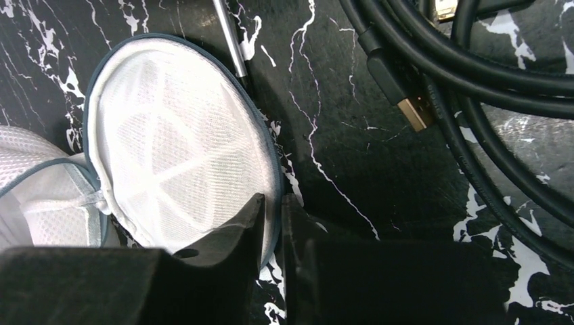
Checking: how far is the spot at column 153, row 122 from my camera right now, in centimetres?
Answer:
17.2cm
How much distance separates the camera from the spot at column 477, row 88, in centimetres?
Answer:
8.6cm
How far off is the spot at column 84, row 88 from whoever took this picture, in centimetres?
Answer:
21.0cm
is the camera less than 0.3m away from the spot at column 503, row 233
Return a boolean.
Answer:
true
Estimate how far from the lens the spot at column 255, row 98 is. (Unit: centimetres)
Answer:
14.3cm
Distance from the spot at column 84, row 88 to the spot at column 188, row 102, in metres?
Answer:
0.111m
